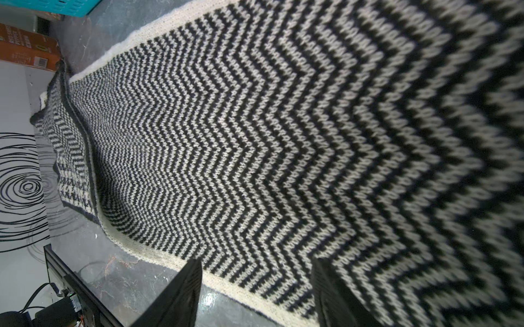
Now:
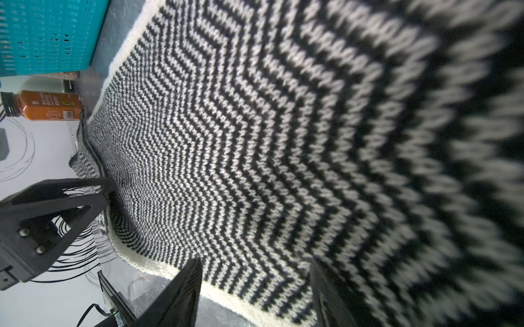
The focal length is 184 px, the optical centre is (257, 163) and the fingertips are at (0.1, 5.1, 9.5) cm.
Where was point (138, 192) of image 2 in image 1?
[141, 176]
